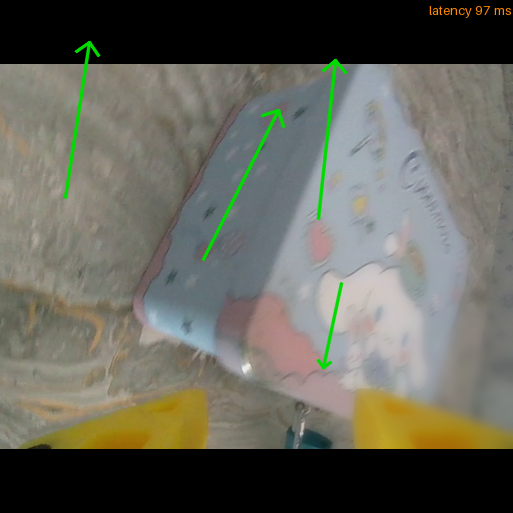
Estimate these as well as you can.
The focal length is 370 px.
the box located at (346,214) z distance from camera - 5.3 inches
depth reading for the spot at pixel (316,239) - 4.9 inches
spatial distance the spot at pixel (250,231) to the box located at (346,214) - 1.4 inches
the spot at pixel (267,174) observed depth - 5.5 inches
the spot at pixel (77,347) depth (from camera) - 5.8 inches
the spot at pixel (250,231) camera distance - 5.0 inches
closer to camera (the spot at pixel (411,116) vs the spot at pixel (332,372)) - the spot at pixel (332,372)
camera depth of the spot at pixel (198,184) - 6.9 inches
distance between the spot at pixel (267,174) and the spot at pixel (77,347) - 3.9 inches
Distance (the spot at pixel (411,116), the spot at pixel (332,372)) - 11.4 inches
